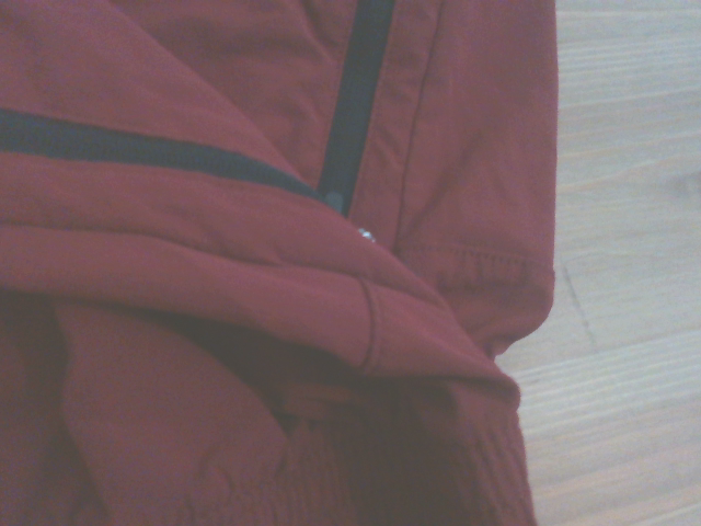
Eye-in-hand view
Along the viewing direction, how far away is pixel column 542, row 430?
18.2 centimeters.

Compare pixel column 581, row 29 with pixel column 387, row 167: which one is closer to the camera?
Pixel column 387, row 167.

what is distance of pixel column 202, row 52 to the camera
18.3 centimeters.

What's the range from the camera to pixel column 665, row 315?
19.8 centimeters.

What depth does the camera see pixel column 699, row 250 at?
20.5 centimeters.

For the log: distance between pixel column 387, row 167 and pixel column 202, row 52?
6.0 centimeters.

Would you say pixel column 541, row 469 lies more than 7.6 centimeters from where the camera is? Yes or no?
Yes.

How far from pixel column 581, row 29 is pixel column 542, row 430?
12.6 centimeters.

